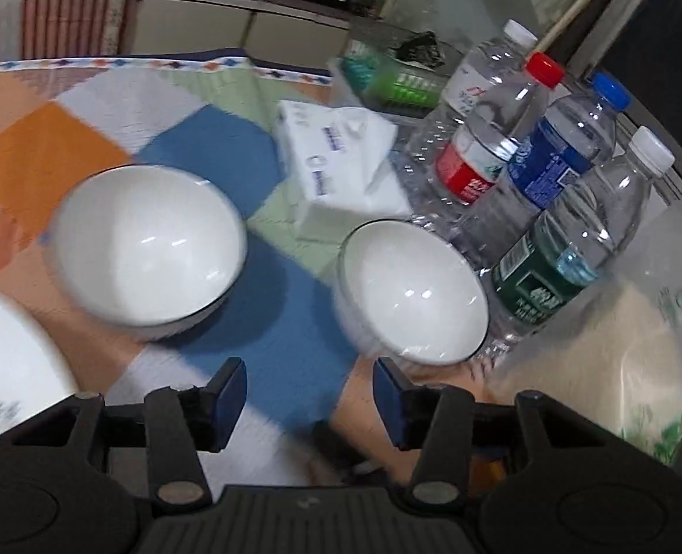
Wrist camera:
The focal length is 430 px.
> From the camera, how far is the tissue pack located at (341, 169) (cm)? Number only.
34.5
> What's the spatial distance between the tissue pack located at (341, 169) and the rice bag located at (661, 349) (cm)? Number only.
27.3
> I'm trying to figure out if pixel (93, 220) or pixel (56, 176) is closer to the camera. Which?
pixel (93, 220)
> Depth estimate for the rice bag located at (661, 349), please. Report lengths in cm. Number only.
21.2
